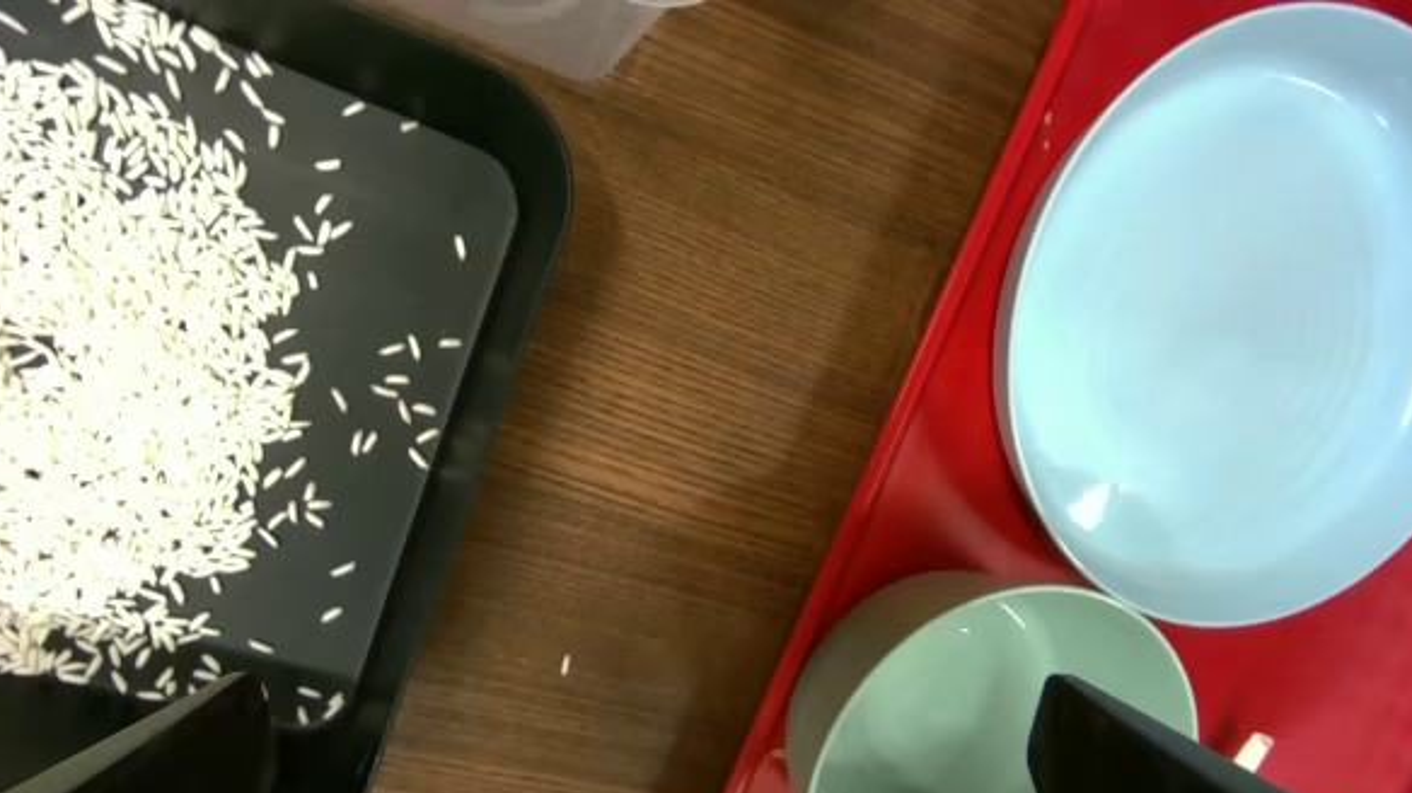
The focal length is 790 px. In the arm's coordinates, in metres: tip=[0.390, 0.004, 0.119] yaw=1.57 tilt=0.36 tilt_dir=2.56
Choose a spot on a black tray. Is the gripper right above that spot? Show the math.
Black tray: at (489, 315)
Where the gripper would land: (565, 489)
Gap right in the image ≈ -0.020 m
Gap up in the image ≈ 0.048 m
Image right, in the arm's axes = (cos(yaw), sin(yaw)) = (cos(1.57), sin(1.57)) = (0.001, 1.000)
Image up, in the arm's axes = (-sin(yaw), cos(yaw)) = (-1.000, 0.001)
Move = gap right · image right + gap up · image up = -0.020 · (0.001, 1.000) + 0.048 · (-1.000, 0.001) = (-0.048, -0.020) m
New position = tip + move = (0.390, 0.004) + (-0.048, -0.020) = (0.342, -0.016) m
Length of the move = √((-0.048)² + (-0.020)²) = 0.052 m
Lined up (within 0.02 m)? 0.052 ≥ 0.02, so no
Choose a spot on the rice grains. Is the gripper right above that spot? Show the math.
Rice grains: at (51, 315)
Where the gripper would land: (565, 489)
Gap right in the image ≈ -0.120 m
Gap up in the image ≈ 0.048 m
Image right, in the arm's axes = (cos(yaw), sin(yaw)) = (cos(1.57), sin(1.57)) = (0.001, 1.000)
Image up, in the arm's axes = (-sin(yaw), cos(yaw)) = (-1.000, 0.001)
Move = gap right · image right + gap up · image up = -0.120 · (0.001, 1.000) + 0.048 · (-1.000, 0.001) = (-0.048, -0.120) m
New position = tip + move = (0.390, 0.004) + (-0.048, -0.120) = (0.342, -0.116) m
Length of the move = √((-0.048)² + (-0.120)²) = 0.129 m
Lined up (within 0.02 m)? 0.129 ≥ 0.02, so no
